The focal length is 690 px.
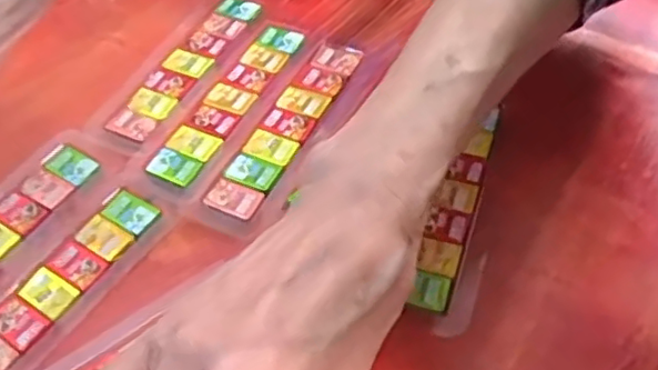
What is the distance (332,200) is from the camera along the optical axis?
0.766ft

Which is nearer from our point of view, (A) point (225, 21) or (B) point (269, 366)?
(B) point (269, 366)

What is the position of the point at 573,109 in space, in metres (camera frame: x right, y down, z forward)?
(0.123, -0.038, 0.347)

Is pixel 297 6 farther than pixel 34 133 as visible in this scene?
Yes

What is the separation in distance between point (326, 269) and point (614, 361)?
128mm

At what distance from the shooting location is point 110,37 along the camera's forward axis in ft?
1.363

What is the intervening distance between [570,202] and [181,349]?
0.194 metres

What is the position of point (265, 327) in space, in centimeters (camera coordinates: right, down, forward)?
(-1.9, 4.2, 20.1)

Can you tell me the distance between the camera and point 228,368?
7.60 inches

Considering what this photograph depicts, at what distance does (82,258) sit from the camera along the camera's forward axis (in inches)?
12.08

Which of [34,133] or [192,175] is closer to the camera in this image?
[192,175]

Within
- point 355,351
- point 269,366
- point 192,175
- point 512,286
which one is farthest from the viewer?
point 192,175

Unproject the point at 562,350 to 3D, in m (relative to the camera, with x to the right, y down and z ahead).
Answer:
(0.092, 0.065, 0.271)

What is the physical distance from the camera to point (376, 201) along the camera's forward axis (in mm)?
230

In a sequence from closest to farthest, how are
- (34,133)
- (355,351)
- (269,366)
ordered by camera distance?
1. (269,366)
2. (355,351)
3. (34,133)

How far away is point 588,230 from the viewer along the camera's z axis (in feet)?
0.995

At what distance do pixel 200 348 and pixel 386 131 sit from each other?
0.100 m

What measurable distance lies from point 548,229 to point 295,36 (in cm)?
17.8

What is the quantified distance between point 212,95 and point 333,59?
0.068 meters

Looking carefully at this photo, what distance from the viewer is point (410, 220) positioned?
230 mm

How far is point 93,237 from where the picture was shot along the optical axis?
31.2 cm

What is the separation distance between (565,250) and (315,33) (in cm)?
18.8

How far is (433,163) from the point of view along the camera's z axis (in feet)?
0.784
